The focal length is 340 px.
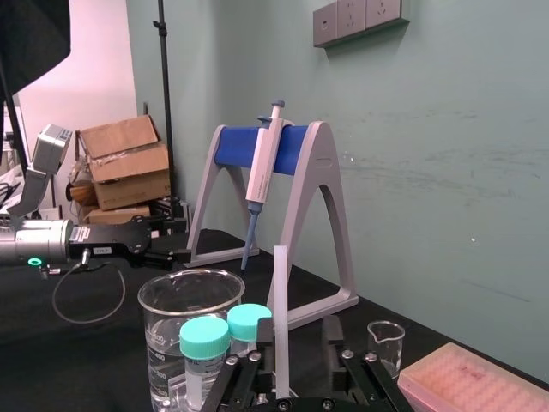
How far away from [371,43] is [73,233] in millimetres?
724

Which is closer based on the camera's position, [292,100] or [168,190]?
[292,100]

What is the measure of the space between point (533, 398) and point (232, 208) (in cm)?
130.6

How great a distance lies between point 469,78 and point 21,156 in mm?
1251

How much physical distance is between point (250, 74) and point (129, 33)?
1.797 meters

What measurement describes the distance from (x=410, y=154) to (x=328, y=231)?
0.334 m

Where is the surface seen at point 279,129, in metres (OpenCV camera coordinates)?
(0.002, -0.115, 0.471)

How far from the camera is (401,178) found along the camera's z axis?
762 mm

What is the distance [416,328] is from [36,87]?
8.797 ft

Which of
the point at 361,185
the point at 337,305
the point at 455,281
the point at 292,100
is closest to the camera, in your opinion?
the point at 337,305

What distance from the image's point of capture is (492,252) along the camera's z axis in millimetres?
626

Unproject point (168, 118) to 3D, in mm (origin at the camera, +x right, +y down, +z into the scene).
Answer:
(-384, -325, 1182)

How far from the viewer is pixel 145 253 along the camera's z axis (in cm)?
43.1

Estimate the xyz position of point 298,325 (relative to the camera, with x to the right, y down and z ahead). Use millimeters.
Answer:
(29, 156, 460)

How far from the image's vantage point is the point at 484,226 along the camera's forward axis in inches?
24.87

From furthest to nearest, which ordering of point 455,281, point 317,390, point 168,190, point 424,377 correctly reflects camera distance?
point 168,190
point 455,281
point 317,390
point 424,377

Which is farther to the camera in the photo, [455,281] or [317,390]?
[455,281]

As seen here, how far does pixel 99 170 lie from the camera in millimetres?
1692

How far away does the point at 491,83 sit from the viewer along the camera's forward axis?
58.9cm

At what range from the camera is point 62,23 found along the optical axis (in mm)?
1130

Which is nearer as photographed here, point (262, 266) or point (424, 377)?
point (424, 377)

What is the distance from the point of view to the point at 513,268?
1.972 feet

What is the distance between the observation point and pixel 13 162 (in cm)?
150.3
